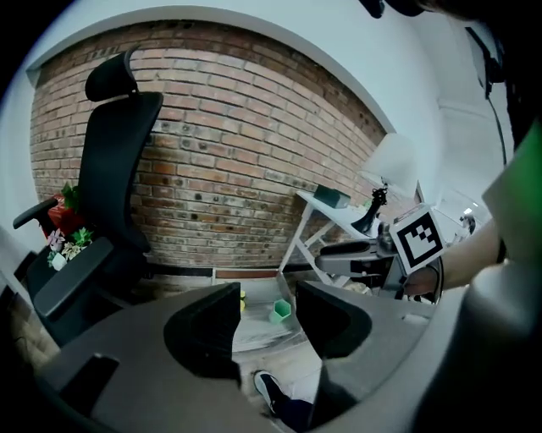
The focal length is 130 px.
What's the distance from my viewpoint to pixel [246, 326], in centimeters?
38.3 cm

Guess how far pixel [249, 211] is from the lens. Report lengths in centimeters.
71.1 cm

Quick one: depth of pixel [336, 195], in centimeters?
60.1 cm

